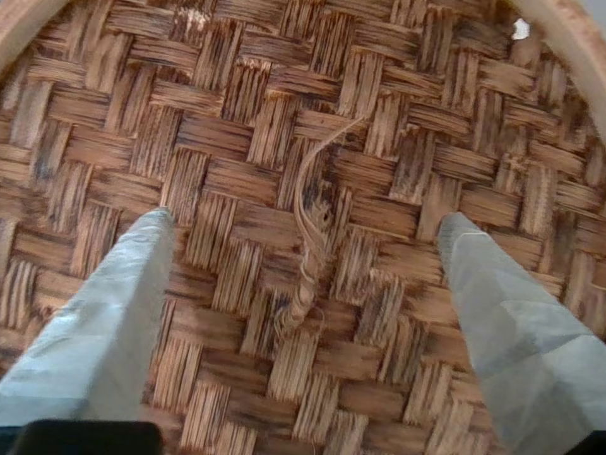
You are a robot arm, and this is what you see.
I want to know how far point (362, 306) is from the camera.
14.3 cm
Is it more than 8.2 cm from the camera to the lid located at (244, 126)?
Yes
Tell me the distance from the viewpoint to point (234, 363).
14.1 cm
Along the viewing direction, how far away is point (571, 260)?
15.0 cm
How distant is the lid located at (244, 126) from point (538, 54)?
10.6 cm
Along the viewing direction, how far away is point (430, 202)?
14.5 cm
How far does the camera sit from point (422, 50)?
14.5 cm
